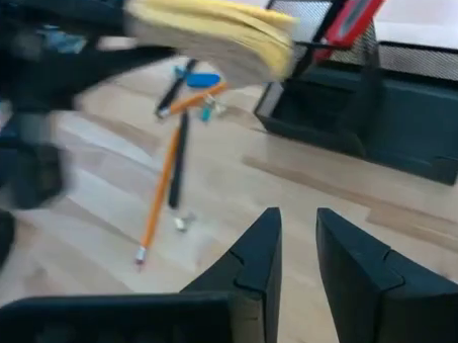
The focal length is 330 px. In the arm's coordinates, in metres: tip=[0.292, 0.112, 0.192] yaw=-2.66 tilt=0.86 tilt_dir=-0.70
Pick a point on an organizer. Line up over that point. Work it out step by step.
Organizer: pixel (382, 105)
Where the gripper would land: (382, 278)
Offset right in the image ≈ 0.021 m
Offset up in the image ≈ 0.173 m
Image right, in the arm's axes = (cos(yaw), sin(yaw)) = (cos(-2.66), sin(-2.66)) = (-0.886, -0.463)
Image up, in the arm's axes = (-sin(yaw), cos(yaw)) = (0.463, -0.886)
Move = offset right · image right + offset up · image up = 0.021 · (-0.886, -0.463) + 0.173 · (0.463, -0.886) = (0.061, -0.163) m
New position = tip + move = (0.292, 0.112) + (0.061, -0.163) = (0.353, -0.051) m
Distance to move = √(0.061² + (-0.163)²) = 0.174 m
Already lined up (within 0.02 m)? 0.174 ≥ 0.02, so no
